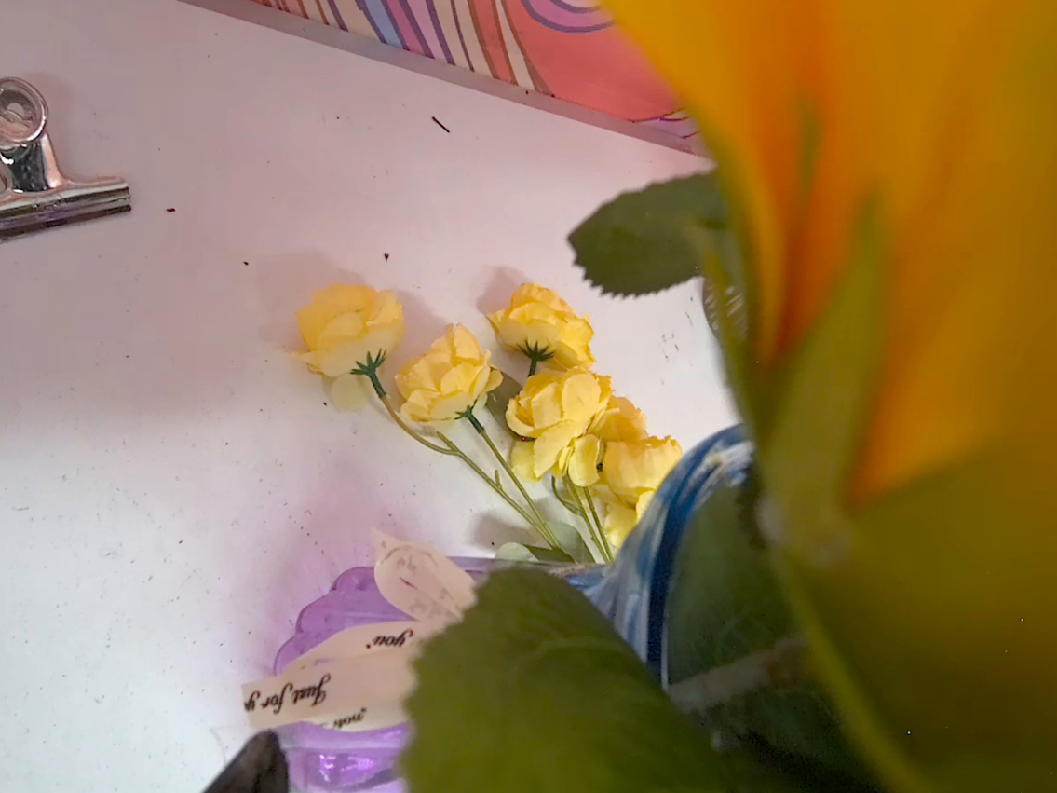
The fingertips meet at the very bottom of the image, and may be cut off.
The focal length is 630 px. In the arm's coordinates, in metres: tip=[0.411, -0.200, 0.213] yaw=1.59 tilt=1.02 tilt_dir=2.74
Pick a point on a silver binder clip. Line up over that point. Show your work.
Silver binder clip: at (45, 199)
Where the gripper would land: (219, 739)
Error right in the image ≈ -0.105 m
Error up in the image ≈ 0.197 m
Image right, in the arm's axes = (cos(yaw), sin(yaw)) = (cos(1.59), sin(1.59)) = (-0.019, 1.000)
Image up, in the arm's axes = (-sin(yaw), cos(yaw)) = (-1.000, -0.019)
Move = error right * image right + error up * image up = -0.105 * (-0.019, 1.000) + 0.197 * (-1.000, -0.019) = (-0.195, -0.109) m
Goal = tip + move = (0.411, -0.200) + (-0.195, -0.109) = (0.216, -0.309) m
Length of the move = sqrt((-0.195)^2 + (-0.109)^2) = 0.223 m
Lined up already (within 0.02 m)? 0.223 >= 0.02, so no
